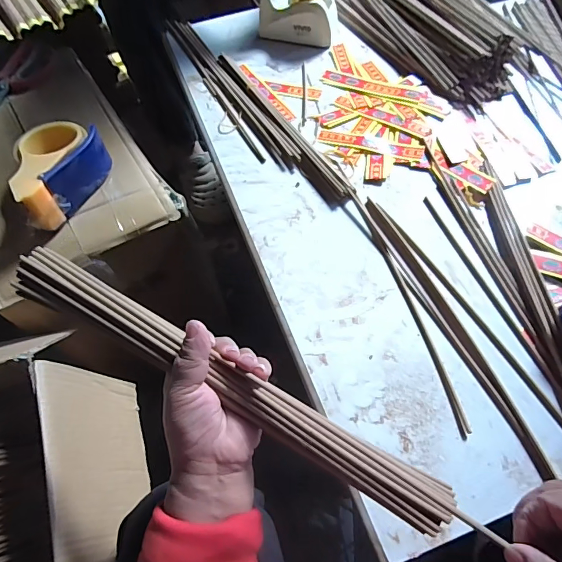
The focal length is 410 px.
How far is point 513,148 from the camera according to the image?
0.548 m

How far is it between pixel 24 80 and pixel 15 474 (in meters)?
0.592

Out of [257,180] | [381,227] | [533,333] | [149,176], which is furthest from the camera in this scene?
[149,176]

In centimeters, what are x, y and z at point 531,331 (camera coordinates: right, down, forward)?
(26.2, 5.5, 42.0)

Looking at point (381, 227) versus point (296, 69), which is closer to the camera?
point (381, 227)

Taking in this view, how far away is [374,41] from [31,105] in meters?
0.533

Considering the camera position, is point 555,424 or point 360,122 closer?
point 555,424

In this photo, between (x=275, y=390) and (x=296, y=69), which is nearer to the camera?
(x=275, y=390)

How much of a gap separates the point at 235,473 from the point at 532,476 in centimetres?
27.1

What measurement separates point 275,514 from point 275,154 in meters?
0.614

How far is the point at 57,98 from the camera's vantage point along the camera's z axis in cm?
69.6

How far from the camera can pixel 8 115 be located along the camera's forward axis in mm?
676

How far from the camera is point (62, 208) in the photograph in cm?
54.6

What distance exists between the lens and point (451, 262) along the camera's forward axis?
472 millimetres

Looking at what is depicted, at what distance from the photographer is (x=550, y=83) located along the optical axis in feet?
2.014

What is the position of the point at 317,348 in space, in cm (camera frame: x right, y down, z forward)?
(3.9, 7.3, 42.7)

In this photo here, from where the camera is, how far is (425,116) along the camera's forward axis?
58.2cm

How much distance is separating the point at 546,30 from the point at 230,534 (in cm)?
82.7

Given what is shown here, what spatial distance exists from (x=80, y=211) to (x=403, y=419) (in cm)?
48.0

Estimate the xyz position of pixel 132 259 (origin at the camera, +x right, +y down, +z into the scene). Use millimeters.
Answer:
(-206, -26, 595)

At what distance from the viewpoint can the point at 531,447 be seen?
362 mm

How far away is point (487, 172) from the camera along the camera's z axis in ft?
1.723

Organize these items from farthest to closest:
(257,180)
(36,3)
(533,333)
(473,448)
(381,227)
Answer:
(36,3)
(257,180)
(381,227)
(533,333)
(473,448)
